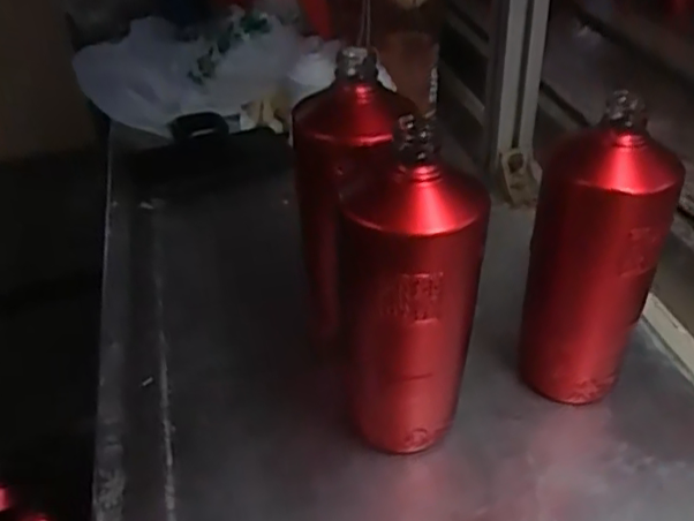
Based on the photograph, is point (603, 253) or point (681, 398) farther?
point (681, 398)

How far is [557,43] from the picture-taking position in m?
1.116

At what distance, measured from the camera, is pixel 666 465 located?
449 millimetres

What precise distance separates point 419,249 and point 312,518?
0.184m

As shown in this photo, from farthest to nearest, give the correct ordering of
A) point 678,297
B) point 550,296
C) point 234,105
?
point 234,105 > point 678,297 > point 550,296

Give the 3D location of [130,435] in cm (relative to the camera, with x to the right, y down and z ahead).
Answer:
(-13.8, 11.4, 47.6)

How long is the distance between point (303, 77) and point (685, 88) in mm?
478

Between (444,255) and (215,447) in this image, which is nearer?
(444,255)

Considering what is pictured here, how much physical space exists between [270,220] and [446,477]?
1.150ft

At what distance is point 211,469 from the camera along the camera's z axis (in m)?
0.461

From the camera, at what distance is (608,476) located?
0.443m

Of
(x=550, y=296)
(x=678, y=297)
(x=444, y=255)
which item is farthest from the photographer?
(x=678, y=297)

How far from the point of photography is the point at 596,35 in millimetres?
1138

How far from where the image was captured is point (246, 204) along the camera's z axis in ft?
2.361

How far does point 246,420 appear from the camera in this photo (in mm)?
499

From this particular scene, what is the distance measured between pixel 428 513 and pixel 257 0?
65.0 centimetres

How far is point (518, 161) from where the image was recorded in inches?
29.26

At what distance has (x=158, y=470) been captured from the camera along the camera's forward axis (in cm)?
45.0

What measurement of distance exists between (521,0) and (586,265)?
390 mm

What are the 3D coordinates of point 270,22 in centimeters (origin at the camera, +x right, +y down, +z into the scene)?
(-9.4, -30.1, 91.1)

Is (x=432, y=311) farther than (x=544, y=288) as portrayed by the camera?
No

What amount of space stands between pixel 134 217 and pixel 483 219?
1.474 feet

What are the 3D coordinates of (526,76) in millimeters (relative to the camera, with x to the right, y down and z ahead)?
(193, -198, 739)
